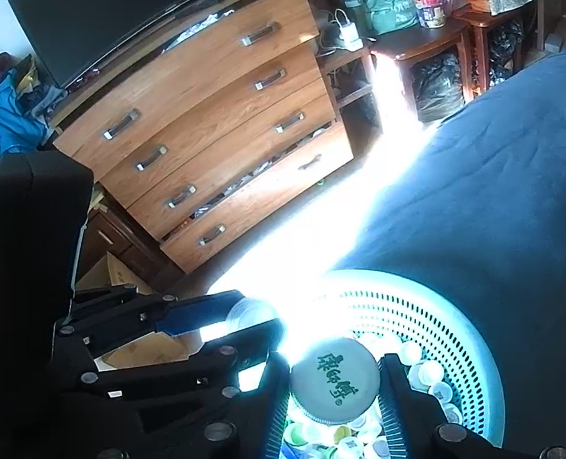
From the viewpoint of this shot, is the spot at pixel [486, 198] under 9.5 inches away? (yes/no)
No.

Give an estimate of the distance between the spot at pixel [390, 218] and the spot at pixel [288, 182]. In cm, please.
74.4 centimeters or so.

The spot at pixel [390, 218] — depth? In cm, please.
58.1 centimeters, roughly.

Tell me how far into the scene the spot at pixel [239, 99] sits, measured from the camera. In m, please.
Somewhere near 1.014 meters.

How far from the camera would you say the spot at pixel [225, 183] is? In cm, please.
Maybe 117.8 centimeters.

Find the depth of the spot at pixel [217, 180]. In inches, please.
45.6 inches.

